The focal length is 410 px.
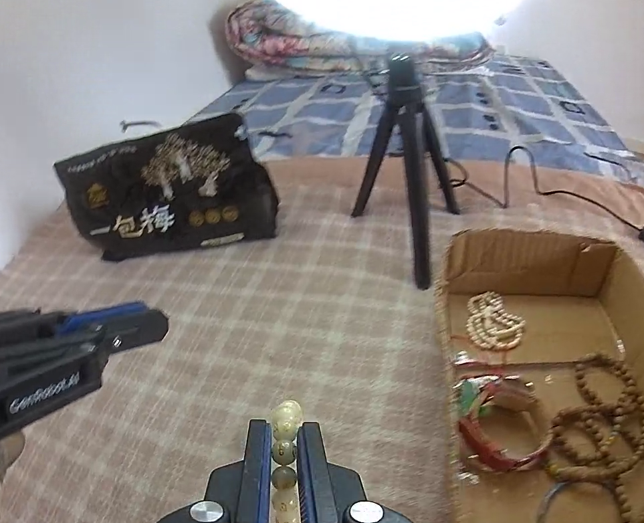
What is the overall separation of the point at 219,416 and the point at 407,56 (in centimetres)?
32.1

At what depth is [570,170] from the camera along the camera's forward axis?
537 millimetres

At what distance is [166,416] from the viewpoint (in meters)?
0.279

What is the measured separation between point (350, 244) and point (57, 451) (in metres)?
0.337

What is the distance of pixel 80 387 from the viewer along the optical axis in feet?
0.424

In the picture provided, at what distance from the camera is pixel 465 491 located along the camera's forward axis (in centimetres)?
20.7

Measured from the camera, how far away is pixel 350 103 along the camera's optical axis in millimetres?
834

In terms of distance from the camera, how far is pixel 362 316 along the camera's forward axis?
339 millimetres

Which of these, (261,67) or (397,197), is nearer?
(397,197)

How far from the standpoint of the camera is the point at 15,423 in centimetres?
10.1

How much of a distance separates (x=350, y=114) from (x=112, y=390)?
0.666 meters

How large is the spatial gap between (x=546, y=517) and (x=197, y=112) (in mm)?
1093

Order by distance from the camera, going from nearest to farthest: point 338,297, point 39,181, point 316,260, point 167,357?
point 167,357 → point 338,297 → point 316,260 → point 39,181

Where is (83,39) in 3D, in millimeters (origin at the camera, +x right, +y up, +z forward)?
(-434, 452, 614)

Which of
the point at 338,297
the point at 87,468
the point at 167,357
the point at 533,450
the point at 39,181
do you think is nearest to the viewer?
the point at 533,450

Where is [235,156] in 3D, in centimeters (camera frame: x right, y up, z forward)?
(-8.3, 10.5, 39.1)

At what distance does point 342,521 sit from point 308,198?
1.473ft

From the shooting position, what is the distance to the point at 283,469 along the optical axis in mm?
112

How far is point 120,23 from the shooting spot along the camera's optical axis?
69.7cm

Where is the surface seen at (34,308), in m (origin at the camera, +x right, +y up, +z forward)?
(-0.347, -0.046, 0.409)

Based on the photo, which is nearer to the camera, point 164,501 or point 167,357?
point 164,501

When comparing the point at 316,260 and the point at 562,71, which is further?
the point at 562,71

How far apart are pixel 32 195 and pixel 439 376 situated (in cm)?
65.9
